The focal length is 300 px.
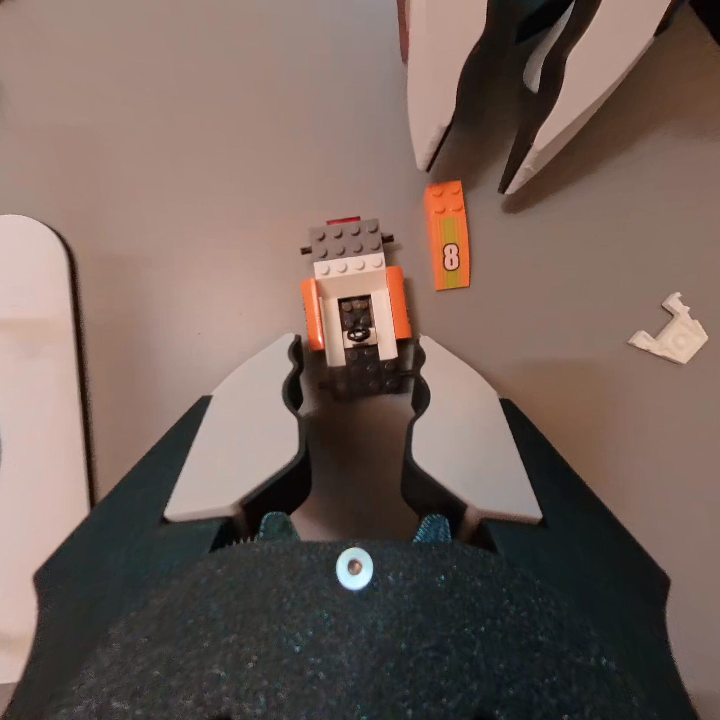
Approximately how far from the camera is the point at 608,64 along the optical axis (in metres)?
0.101

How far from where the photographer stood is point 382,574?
4.8cm

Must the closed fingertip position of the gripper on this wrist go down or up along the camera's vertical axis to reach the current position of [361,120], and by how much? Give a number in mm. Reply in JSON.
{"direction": "up", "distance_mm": 113}

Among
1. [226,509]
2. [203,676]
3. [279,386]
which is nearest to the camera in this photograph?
[203,676]

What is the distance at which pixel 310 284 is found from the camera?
0.134 metres

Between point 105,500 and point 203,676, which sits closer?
point 203,676

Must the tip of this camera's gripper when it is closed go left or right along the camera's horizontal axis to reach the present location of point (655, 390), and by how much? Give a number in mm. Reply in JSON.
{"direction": "right", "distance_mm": 143}

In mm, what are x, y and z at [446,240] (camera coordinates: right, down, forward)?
(41, -56, 142)

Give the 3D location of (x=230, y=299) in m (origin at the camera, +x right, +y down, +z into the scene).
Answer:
(-0.066, -0.031, 0.153)

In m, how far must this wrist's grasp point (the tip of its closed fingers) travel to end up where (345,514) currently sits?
0.085

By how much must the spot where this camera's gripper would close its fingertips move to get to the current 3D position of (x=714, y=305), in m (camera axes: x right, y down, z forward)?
(0.172, -0.017, 0.002)

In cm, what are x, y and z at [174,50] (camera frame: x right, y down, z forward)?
(-9.7, -16.2, 15.8)

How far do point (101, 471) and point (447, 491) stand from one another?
6.84 inches

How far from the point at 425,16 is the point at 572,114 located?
0.200 feet

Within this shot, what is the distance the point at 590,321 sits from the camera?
0.147 metres

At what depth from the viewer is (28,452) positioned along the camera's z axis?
149 mm

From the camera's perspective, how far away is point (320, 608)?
4.4cm

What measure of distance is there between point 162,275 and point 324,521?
14.8 centimetres

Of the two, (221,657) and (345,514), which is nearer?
(221,657)

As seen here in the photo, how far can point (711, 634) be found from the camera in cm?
14.0

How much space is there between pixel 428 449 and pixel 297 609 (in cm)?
4.3

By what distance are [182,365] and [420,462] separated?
0.439 ft

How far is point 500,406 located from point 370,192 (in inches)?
4.84

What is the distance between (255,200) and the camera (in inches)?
6.08

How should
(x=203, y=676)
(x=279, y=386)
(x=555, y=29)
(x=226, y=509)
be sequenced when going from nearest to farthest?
(x=203, y=676)
(x=226, y=509)
(x=279, y=386)
(x=555, y=29)

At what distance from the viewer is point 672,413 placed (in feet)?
0.473

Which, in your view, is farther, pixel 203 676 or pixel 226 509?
pixel 226 509
